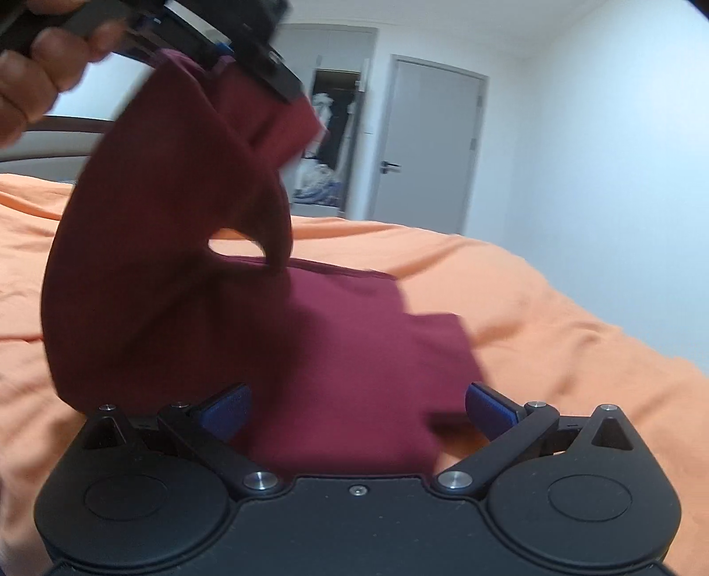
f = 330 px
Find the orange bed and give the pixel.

x=554, y=319

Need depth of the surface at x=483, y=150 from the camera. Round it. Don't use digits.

two hundred sixty-five centimetres

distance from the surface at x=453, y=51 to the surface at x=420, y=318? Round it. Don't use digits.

three hundred twenty-two centimetres

